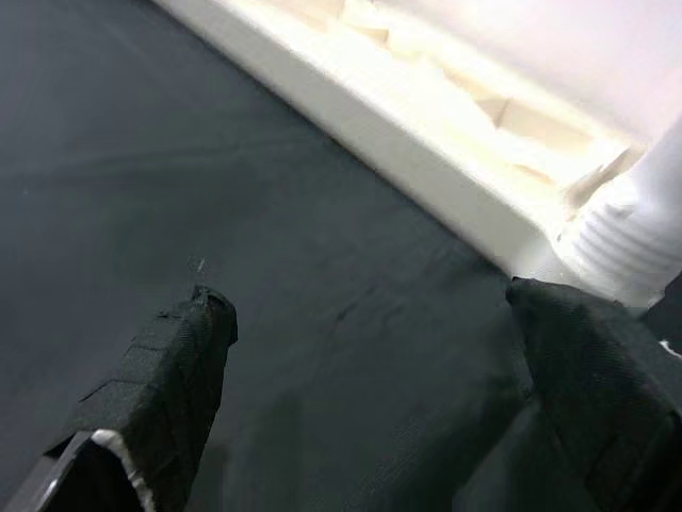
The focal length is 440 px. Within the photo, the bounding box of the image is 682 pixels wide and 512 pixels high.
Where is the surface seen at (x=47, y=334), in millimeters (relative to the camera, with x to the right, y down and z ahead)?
(-96, 26, 137)

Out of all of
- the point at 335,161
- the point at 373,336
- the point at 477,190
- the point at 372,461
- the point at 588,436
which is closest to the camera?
the point at 588,436

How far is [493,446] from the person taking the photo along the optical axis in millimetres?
161

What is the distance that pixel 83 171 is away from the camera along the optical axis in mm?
201

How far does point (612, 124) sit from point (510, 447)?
0.500 metres

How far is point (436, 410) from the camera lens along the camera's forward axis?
0.165 metres

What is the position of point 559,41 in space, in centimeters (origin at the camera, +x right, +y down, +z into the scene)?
(26.4, -26.4, 53.8)

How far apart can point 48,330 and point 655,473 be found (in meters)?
0.160

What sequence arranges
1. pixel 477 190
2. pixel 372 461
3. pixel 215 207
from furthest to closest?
pixel 477 190 > pixel 215 207 > pixel 372 461

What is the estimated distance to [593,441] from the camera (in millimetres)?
72

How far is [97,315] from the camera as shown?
14.8 cm

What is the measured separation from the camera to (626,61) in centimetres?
50.3

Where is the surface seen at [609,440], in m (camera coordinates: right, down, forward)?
(0.041, 0.030, 0.068)

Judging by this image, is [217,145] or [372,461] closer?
[372,461]

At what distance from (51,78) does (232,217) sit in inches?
5.89

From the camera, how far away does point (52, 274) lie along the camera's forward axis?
0.154m

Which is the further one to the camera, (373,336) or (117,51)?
(117,51)

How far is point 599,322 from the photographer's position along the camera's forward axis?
0.075 meters

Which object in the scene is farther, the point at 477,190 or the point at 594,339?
the point at 477,190

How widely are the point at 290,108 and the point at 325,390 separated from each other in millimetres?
247

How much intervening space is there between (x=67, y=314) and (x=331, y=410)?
0.313 feet

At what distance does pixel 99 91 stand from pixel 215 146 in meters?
0.080

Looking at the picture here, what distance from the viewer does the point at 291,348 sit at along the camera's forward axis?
165mm
